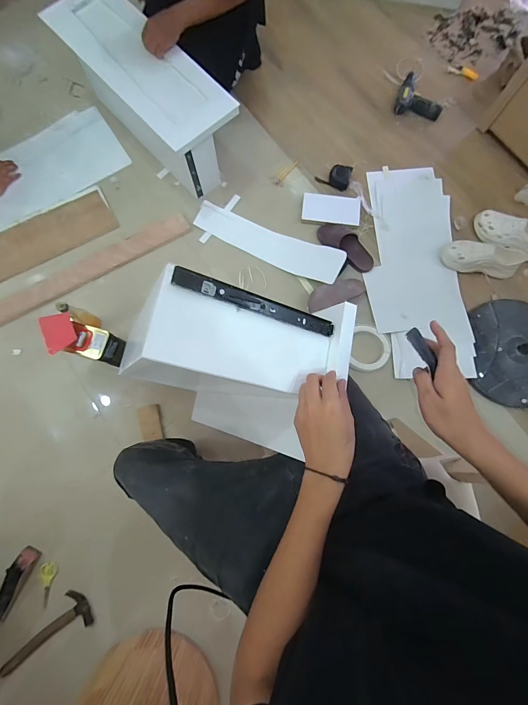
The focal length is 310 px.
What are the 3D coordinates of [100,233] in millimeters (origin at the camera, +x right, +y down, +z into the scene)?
(-632, -458, 1207)

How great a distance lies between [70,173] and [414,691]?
5.499 ft

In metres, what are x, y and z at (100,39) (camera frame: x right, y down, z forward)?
(-0.521, -0.996, 0.993)

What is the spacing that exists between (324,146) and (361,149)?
15.5cm

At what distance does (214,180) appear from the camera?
1.210m

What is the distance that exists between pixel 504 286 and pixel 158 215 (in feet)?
4.442

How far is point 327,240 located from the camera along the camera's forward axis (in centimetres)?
116.3

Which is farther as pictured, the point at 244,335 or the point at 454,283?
the point at 454,283

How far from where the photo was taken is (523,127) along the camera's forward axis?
1.218 metres

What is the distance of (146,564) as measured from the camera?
1.562 m

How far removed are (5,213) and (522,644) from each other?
5.748ft

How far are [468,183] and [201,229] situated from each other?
1.110m

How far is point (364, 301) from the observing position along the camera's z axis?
3.803ft

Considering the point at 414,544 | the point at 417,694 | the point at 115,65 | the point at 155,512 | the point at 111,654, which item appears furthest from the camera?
the point at 115,65

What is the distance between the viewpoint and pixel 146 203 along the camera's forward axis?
4.060 ft

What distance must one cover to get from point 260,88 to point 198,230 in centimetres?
76.0

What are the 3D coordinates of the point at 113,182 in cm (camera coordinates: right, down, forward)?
(-59.9, -67.8, 124.4)

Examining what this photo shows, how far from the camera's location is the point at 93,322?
3.503ft

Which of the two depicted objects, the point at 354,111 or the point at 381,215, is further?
the point at 354,111

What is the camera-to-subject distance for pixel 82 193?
1.229m

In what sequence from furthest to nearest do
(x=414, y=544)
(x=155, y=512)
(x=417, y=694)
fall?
(x=155, y=512) > (x=414, y=544) > (x=417, y=694)

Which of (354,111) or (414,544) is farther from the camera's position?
(354,111)

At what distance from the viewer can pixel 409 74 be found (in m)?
1.323
